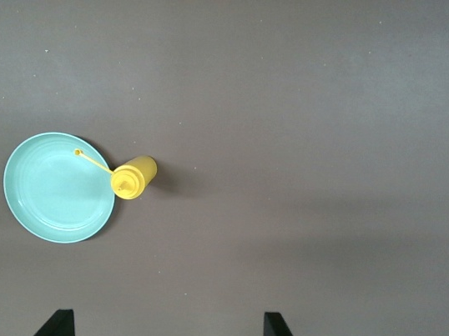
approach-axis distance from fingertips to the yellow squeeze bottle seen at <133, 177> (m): 0.27
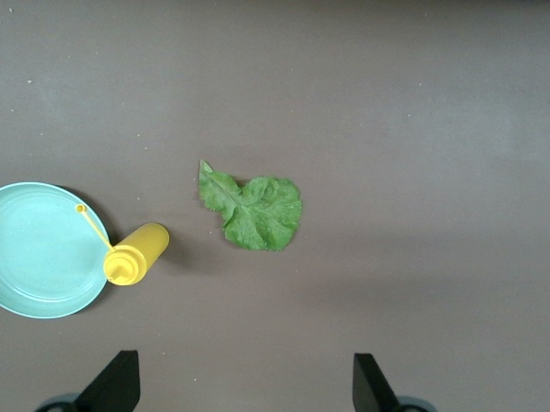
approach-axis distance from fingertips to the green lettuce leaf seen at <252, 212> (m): 0.38
